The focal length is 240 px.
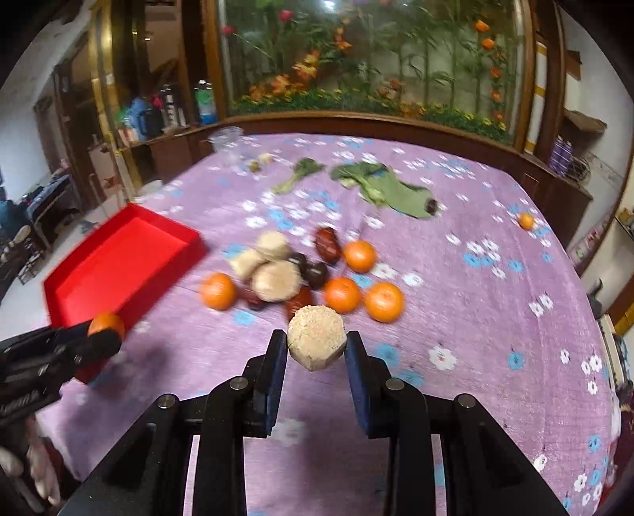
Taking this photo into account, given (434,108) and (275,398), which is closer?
(275,398)

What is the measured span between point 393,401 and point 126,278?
1.147 ft

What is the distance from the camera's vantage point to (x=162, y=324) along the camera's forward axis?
217 millimetres

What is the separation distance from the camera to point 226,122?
1.23 meters

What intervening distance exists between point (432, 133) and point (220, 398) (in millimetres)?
1371

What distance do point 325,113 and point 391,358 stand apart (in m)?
1.30

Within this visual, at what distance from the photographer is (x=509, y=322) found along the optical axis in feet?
0.64

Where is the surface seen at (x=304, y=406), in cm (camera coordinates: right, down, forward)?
(-0.6, 9.9, 16.3)

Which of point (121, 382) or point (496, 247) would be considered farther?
point (496, 247)

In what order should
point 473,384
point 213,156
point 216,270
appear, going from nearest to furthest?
point 473,384, point 216,270, point 213,156

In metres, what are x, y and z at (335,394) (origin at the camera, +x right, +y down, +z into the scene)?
(0.017, 0.092, 0.169)

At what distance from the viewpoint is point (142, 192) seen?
1622 mm

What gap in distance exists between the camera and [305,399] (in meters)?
0.17

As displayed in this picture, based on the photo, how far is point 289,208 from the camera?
1.147 ft

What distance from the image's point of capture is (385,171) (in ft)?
1.44

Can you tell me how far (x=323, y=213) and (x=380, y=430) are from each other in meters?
0.31

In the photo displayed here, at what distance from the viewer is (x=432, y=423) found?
0.192ft

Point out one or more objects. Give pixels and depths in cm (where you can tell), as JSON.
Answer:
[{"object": "red tray", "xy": [118, 261], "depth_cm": 29.1}, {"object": "clear plastic cup", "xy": [225, 143]}, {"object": "table", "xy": [495, 317], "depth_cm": 20.3}, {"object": "beige round cake", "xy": [316, 337], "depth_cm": 11.2}, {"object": "lone small tangerine", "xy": [526, 220]}]
